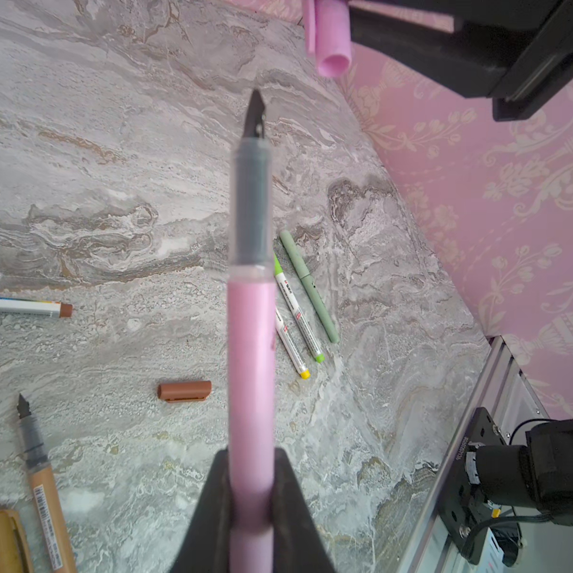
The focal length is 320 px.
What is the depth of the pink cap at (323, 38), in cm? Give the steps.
Real size ≈ 1.7 cm
Edges: (305, 40), (350, 36)
Size in the image = sqrt((350 - 305)^2 + (40 - 36)^2) = 45 px
Depth = focal length * real size / size in the image = 320 * 1.7 / 45 = 12.1 cm
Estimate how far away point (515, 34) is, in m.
0.114
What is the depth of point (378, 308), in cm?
45.0
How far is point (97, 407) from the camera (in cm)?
22.7
